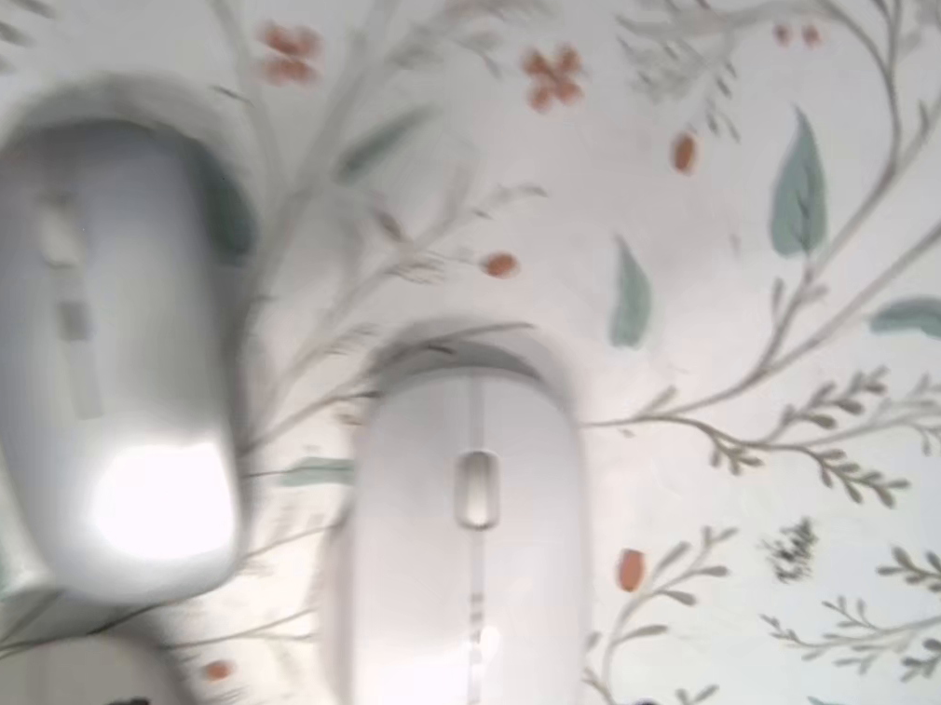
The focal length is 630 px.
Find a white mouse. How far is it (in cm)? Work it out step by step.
Pixel: (466, 597)
Edges: (349, 574), (589, 597)
Size in the image = √((589 − 349)² + (597 − 574)²) = 241 px
Physical size ≈ 5.8 cm
Depth = focal length × physical size ÷ size in the image = 630 × 5.8 ÷ 241 = 15.2 cm
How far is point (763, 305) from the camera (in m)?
0.155
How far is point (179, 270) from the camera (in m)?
0.139
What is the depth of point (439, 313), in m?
0.156
